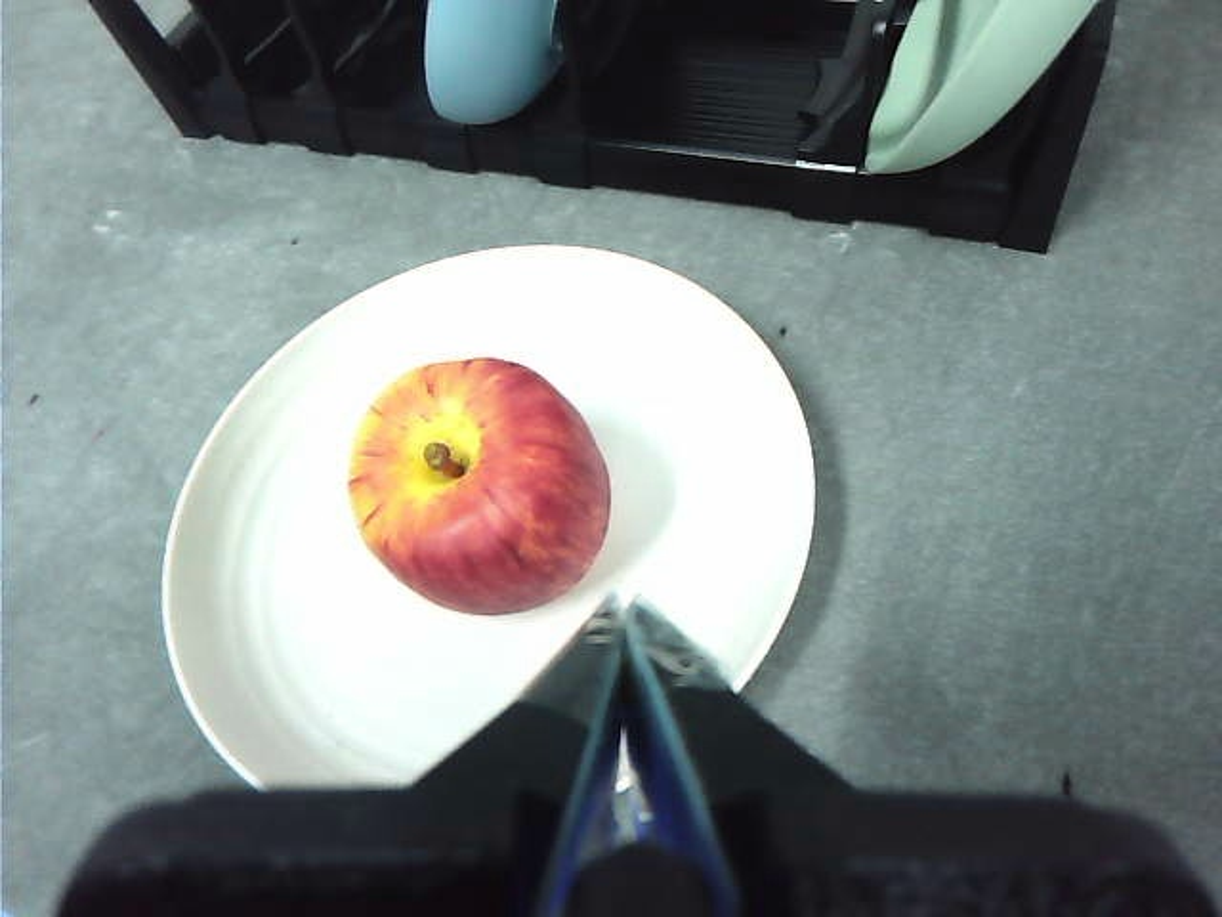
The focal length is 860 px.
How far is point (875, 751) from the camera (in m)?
0.232
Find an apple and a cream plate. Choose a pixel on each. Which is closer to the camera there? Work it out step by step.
Apple: pixel (478, 482), depth ≈ 21.7 cm
Cream plate: pixel (319, 673), depth ≈ 26.3 cm
Comparison: 21.7 < 26.3
Closer: apple
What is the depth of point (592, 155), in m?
0.354
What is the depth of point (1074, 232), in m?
0.312
